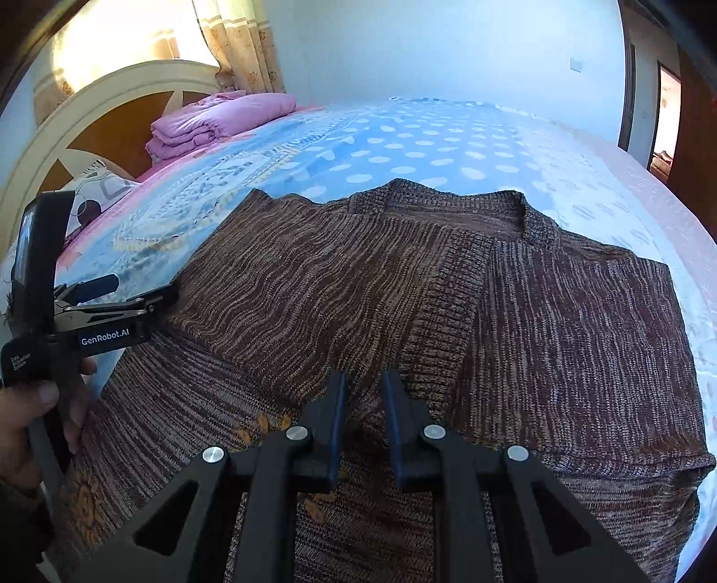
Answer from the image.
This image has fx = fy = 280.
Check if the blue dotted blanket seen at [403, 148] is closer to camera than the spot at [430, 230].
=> no
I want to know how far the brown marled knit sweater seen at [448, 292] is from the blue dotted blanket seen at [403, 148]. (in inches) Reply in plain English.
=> Straight-line distance, the brown marled knit sweater seen at [448, 292] to the blue dotted blanket seen at [403, 148]: 13.2 inches.
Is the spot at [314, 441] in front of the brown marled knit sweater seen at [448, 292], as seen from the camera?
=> yes
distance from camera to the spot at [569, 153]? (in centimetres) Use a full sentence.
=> Seen from the camera, the spot at [569, 153] lies at a depth of 37.6 centimetres.
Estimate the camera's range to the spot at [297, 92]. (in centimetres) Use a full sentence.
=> In camera coordinates, the spot at [297, 92] has a depth of 157.7 centimetres.
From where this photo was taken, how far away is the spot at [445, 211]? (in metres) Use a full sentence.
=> The z-distance from the camera to the spot at [445, 211] is 0.221 metres.
